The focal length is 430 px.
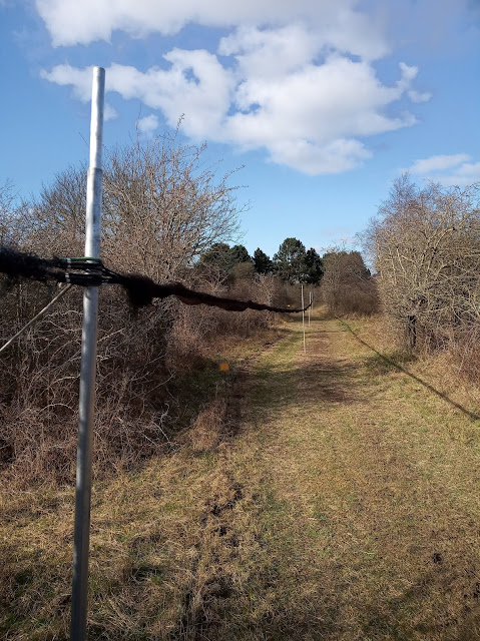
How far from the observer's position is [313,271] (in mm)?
39750

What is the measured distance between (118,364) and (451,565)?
4884 millimetres

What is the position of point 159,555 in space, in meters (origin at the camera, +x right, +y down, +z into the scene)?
(-0.69, 2.02, 3.65)

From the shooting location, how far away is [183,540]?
12.8 ft

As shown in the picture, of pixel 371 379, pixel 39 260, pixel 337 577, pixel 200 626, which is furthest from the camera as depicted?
pixel 371 379

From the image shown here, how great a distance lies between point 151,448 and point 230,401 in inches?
114

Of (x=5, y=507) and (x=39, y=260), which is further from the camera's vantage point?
(x=5, y=507)

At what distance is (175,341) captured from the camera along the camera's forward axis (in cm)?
1038

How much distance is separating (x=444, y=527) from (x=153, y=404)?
181 inches

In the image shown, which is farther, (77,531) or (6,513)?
(6,513)

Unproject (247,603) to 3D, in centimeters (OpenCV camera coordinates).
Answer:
(5, 205, 309)

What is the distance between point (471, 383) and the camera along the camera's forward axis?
7875 mm

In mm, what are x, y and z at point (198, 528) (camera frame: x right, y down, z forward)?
(-396, 2004, 4098)

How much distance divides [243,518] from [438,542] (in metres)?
1.82

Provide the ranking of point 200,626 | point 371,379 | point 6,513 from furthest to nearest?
point 371,379, point 6,513, point 200,626

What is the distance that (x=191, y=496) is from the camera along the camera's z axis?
475 cm

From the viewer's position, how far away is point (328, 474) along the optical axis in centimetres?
533

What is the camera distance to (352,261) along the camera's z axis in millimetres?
32969

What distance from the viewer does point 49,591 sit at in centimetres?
315

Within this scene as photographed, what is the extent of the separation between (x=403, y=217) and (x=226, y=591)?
14.1 m

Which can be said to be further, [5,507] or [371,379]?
[371,379]

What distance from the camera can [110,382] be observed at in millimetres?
6051

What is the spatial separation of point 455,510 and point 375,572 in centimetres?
154
